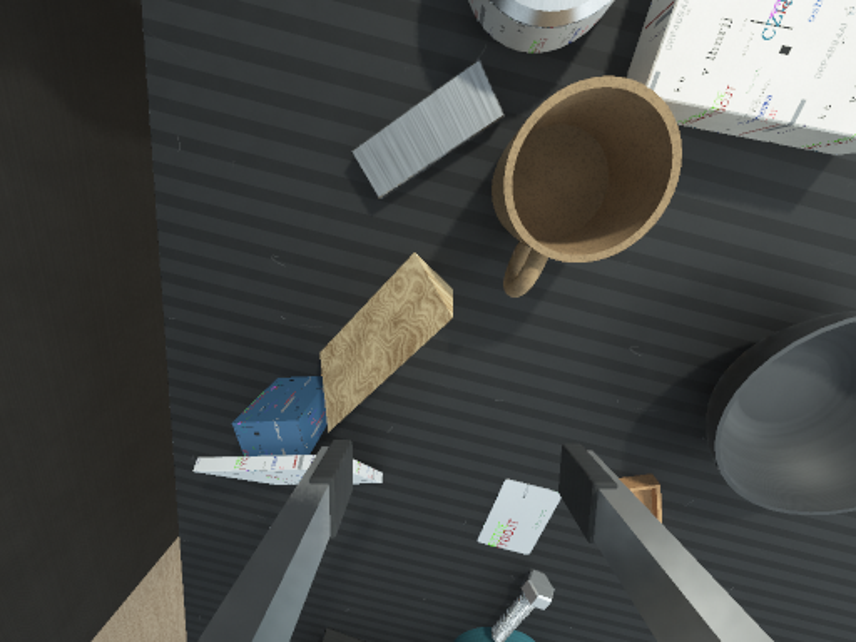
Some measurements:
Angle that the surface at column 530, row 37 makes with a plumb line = 0 deg
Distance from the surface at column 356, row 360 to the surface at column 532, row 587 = 28.9 cm
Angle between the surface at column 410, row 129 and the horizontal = 0 deg
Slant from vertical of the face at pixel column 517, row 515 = 90 deg
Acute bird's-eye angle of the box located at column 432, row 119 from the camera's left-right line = 30 deg
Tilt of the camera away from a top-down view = 21 deg
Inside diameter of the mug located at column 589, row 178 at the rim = 6.8 cm
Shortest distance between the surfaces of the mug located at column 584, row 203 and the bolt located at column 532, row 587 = 29.7 cm
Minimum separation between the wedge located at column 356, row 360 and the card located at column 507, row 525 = 15.9 cm
